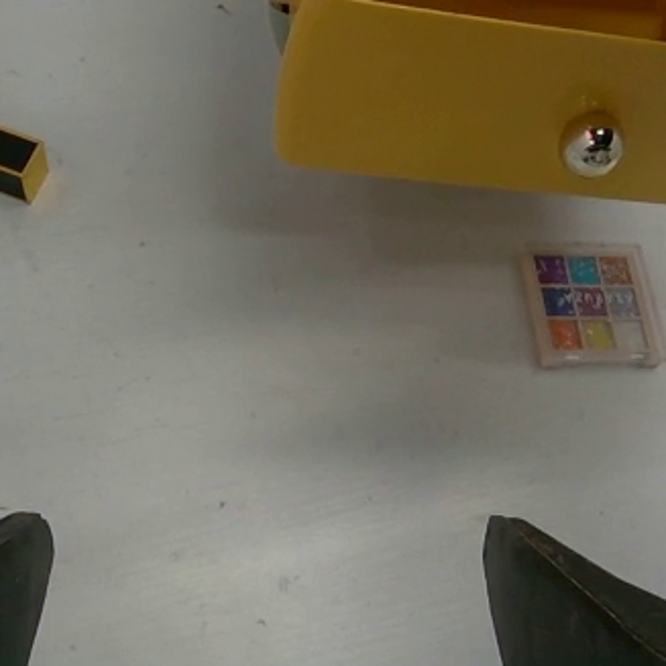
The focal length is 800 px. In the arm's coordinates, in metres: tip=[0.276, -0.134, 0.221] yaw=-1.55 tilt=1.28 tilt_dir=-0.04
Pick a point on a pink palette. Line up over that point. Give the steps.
Pink palette: at (585, 292)
Spot straight below the gripper: (186, 663)
Error right in the image ≈ 0.202 m
Error up in the image ≈ 0.198 m
Image right, in the arm's axes = (cos(yaw), sin(yaw)) = (cos(-1.55), sin(-1.55)) = (0.021, -1.000)
Image up, in the arm's axes = (-sin(yaw), cos(yaw)) = (1.000, 0.021)
Move = error right × image right + error up × image up = 0.202 × (0.021, -1.000) + 0.198 × (1.000, 0.021) = (0.202, -0.198) m
Target = tip + move = (0.276, -0.134) + (0.202, -0.198) = (0.478, -0.332) m
Length of the move = √(0.202² + (-0.198)²) = 0.283 m
Lined up already (within 0.02 m)? 0.283 ≥ 0.02, so no
